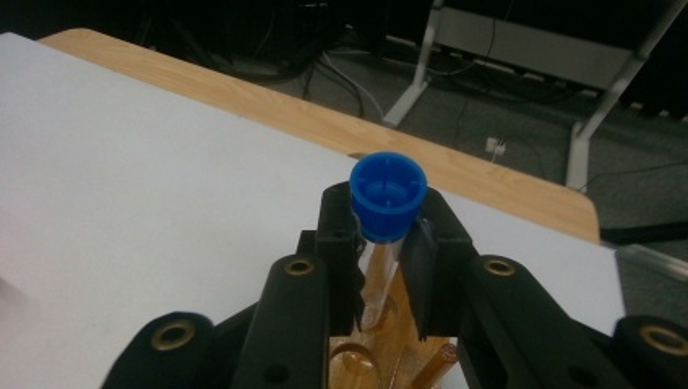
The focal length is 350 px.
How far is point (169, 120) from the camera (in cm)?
39.4
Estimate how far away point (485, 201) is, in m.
0.372
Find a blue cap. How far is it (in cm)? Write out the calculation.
Position in the image: (388, 182)
Edges: (387, 153), (387, 242)
Size in the image = 242 − 153 = 89 px
Physical size ≈ 2.2 cm
Distance = focal length × physical size ÷ size in the image = 350 × 2.2 ÷ 89 = 8.7 cm
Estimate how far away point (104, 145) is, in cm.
35.9
